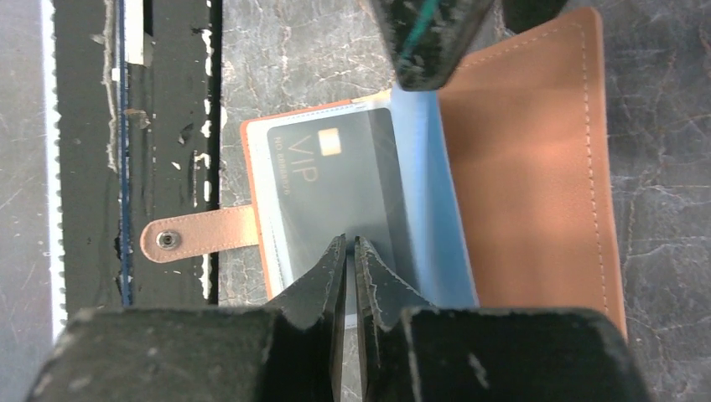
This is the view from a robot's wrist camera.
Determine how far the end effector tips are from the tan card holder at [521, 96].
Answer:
8.2 centimetres.
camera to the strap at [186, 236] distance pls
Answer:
18.2 centimetres.
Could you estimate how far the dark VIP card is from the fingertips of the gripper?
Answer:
3.8 centimetres.
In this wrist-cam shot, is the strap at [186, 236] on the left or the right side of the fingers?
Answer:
Left.
